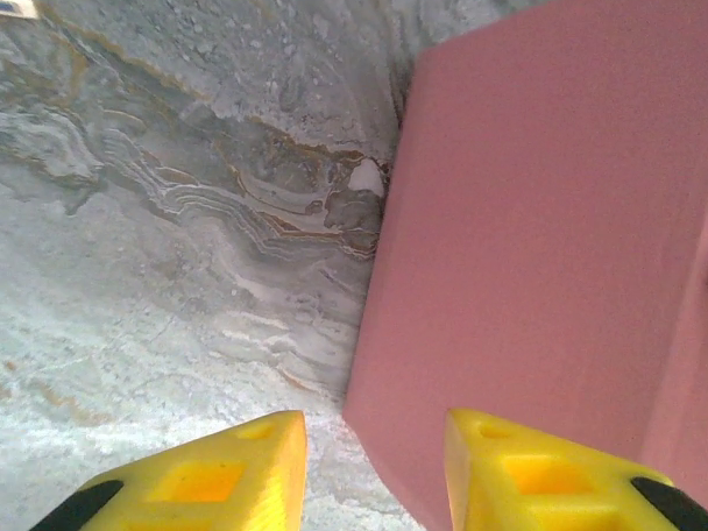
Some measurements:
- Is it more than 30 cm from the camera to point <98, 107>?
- Nope
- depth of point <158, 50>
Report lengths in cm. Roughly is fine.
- Approximately 19 cm
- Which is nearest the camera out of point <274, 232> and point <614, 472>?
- Point <614, 472>
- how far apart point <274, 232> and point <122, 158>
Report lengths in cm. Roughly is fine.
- Approximately 7 cm
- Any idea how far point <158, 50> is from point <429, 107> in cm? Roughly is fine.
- Approximately 12 cm
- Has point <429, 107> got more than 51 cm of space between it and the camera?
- Nope
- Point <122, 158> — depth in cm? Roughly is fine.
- Approximately 19 cm
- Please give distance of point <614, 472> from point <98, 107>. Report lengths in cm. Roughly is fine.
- Approximately 20 cm
